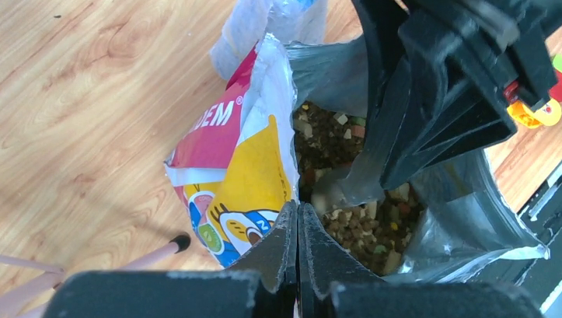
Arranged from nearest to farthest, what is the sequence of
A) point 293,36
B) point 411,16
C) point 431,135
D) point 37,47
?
point 411,16 < point 431,135 < point 293,36 < point 37,47

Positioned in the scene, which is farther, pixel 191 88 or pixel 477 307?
pixel 191 88

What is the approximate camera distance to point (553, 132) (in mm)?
476

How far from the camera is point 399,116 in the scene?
0.19 metres

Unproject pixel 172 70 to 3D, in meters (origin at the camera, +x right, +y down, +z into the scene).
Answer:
(-0.138, -0.113, 0.440)

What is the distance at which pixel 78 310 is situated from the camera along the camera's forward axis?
0.107 ft

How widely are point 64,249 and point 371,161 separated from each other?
1.318 ft

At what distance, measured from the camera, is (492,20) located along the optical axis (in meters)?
0.11

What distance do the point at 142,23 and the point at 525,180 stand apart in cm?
57.4

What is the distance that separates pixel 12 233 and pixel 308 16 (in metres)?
0.43

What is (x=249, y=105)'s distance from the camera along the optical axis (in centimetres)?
17.4

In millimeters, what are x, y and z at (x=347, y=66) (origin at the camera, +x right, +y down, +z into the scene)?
(46, -63, 229)

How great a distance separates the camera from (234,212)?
21.1 cm

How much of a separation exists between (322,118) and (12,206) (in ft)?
1.28

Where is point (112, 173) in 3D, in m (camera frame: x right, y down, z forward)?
(-0.210, 0.019, 0.431)

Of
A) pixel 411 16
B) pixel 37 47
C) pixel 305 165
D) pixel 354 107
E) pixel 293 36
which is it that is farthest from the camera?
pixel 37 47

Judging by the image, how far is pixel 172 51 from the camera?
1.447ft

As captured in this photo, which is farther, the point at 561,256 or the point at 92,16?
the point at 561,256

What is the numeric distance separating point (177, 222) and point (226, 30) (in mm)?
242

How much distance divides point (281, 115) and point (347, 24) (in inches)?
14.08

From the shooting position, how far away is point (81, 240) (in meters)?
0.43

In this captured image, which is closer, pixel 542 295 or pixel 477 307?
pixel 477 307

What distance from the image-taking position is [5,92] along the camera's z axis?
0.42 metres
